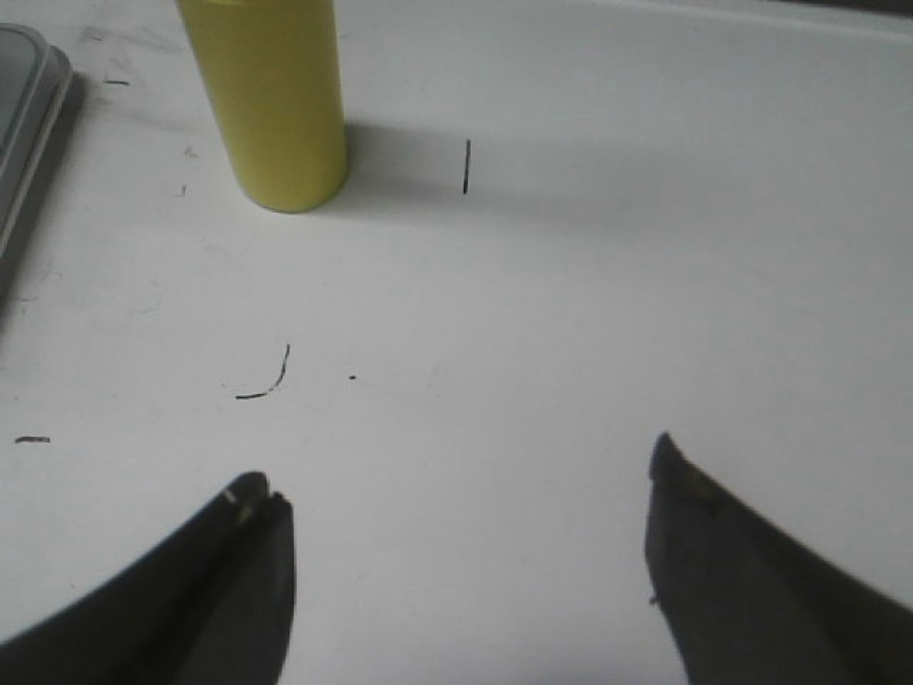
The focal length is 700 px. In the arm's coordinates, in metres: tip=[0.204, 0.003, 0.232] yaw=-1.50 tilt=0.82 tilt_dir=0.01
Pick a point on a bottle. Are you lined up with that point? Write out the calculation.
Bottle: pixel (267, 60)
Going straight down, the gripper lands at: (438, 618)
Error right in the image ≈ -0.073 m
Error up in the image ≈ 0.204 m
Image right, in the arm's axes = (cos(yaw), sin(yaw)) = (cos(-1.50), sin(-1.50)) = (0.071, -0.997)
Image up, in the arm's axes = (-sin(yaw), cos(yaw)) = (0.997, 0.071)
Move = error right · image right + error up · image up = -0.073 · (0.071, -0.997) + 0.204 · (0.997, 0.071) = (0.198, 0.087) m
Goal = tip + move = (0.204, 0.003) + (0.198, 0.087) = (0.402, 0.090) m
Length of the move = √(0.198² + 0.087²) = 0.216 m
Lined up (within 0.02 m)? 0.216 ≥ 0.02, so no
